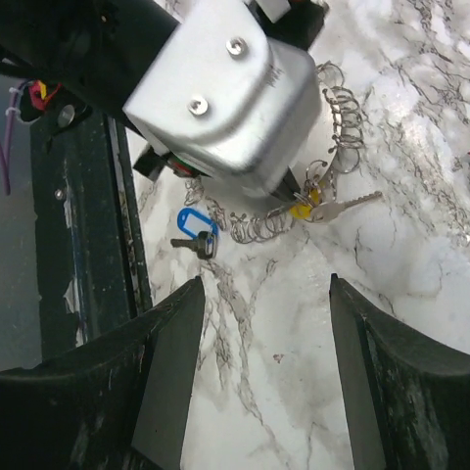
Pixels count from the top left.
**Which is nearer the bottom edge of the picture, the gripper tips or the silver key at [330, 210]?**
The gripper tips.

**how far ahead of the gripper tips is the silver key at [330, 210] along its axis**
Approximately 0.121 metres.

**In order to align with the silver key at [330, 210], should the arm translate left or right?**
Right.

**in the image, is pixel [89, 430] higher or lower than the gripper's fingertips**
Lower.

